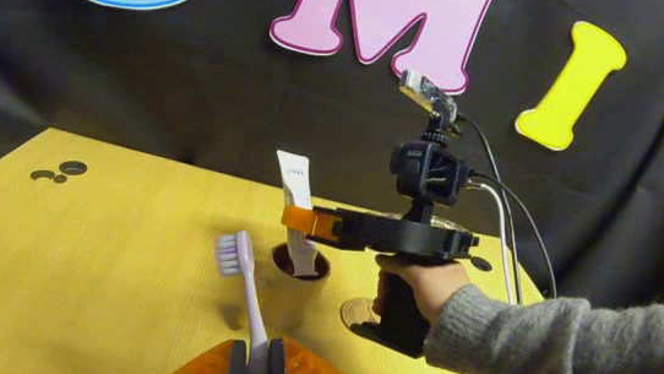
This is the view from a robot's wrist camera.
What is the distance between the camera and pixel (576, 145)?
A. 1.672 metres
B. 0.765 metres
B.
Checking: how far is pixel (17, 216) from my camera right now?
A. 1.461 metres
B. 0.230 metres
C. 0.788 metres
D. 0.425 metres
D.
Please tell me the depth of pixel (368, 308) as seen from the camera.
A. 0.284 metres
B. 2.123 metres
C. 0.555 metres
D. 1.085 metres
C.
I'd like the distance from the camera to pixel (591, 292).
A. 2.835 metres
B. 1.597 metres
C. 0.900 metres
C.
